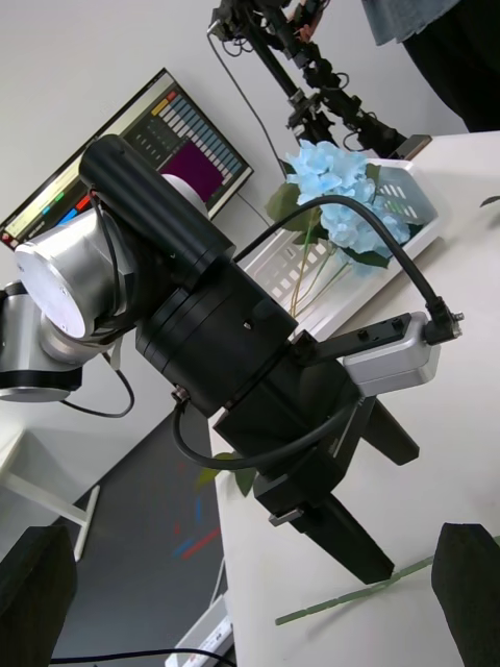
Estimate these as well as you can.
The blue flowers located at [345, 229] and the spot at pixel [247, 493] sit about 0.4 meters from each other.
The spot at pixel [113, 38] and the spot at pixel [210, 617] sit about 2.5 meters from each other.
The spot at pixel [217, 123] and the spot at pixel [207, 4] sit about 0.5 meters from each other.
The spot at pixel [175, 84] and the spot at pixel [453, 269] sit about 1.9 meters from each other.
